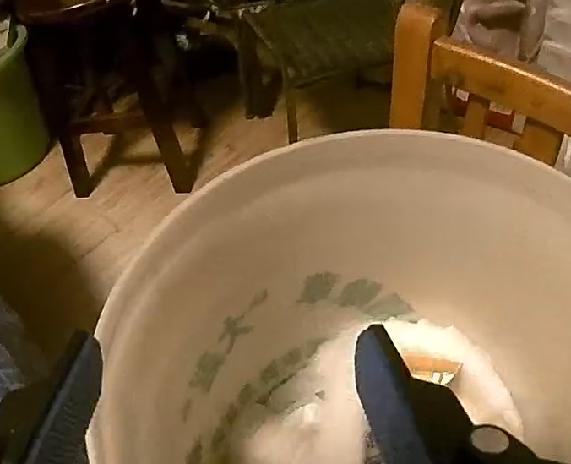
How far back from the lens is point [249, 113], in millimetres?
1230

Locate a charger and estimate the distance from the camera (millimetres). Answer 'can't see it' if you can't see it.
can't see it

